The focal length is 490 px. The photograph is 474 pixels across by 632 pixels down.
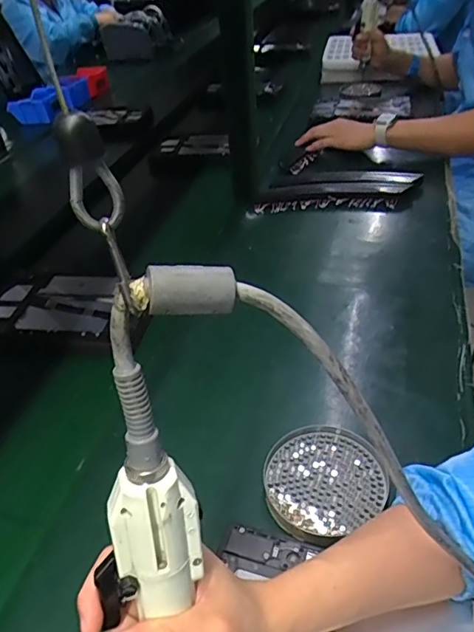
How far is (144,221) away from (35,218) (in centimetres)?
37.9

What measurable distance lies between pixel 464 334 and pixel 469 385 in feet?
0.273

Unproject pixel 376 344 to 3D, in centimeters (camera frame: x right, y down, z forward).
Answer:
(17.6, 3.6, 62.2)

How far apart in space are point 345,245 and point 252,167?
0.845ft

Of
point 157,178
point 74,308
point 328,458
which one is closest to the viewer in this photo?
point 328,458

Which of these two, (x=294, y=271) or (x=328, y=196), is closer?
(x=294, y=271)

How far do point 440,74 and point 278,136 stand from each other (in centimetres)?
63.1

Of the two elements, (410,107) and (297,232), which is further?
(410,107)

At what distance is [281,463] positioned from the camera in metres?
0.491

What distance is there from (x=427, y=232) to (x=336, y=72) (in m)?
0.947

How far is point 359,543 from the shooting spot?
34.2 centimetres

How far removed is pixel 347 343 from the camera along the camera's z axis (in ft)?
2.062

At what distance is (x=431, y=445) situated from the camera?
0.498m

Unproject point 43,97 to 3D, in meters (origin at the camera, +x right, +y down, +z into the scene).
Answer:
(-0.545, -0.618, 1.396)

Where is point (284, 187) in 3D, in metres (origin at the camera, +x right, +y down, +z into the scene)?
(0.090, -0.243, 0.938)

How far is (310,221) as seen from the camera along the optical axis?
2.888 ft

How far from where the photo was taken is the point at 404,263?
754mm

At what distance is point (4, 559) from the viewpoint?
1.498 feet

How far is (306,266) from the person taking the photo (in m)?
0.791

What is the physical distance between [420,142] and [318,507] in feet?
2.621

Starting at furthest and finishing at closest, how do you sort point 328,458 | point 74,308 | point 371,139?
point 371,139 > point 74,308 > point 328,458

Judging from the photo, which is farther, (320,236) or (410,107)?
(410,107)

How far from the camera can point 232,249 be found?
0.794m
